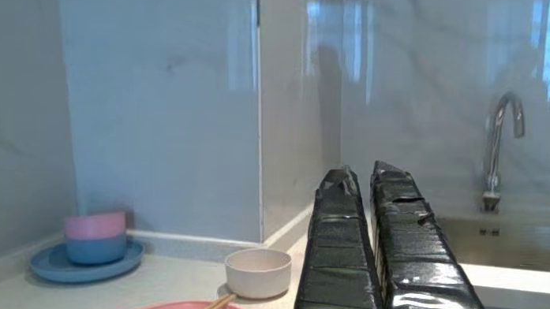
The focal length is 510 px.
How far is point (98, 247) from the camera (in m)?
0.938
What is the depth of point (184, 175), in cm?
99.4
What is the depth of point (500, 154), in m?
1.411
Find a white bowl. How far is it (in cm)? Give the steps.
Location: (260, 281)
Edge pixels: (226, 273), (290, 273)
Span in the image = 290 - 226 = 64 px
Real span: about 10.4 cm
Distance from the camera = focal length * real span / span in the image = 510 * 10.4 / 64 = 82.9 cm
